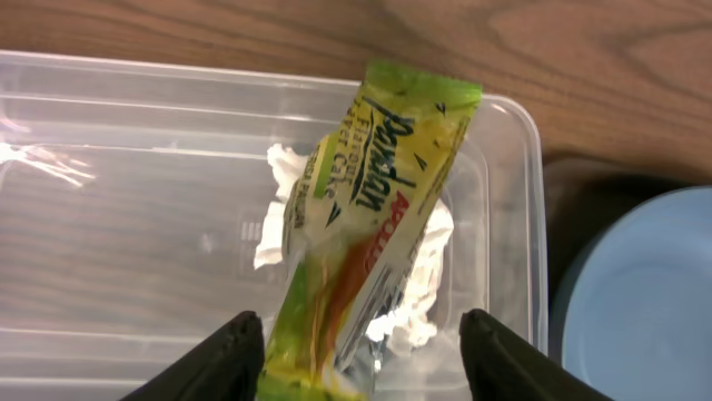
* **TCP to the light blue bowl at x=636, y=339 along tool axis:** 10.8 cm
* **the light blue bowl L/R of the fingertips:** Right
* **shift to point the jaws at the snack wrapper:** 0.4 cm to the right; 2.0 cm up
* **axial distance tip to the snack wrapper:** 4.5 cm
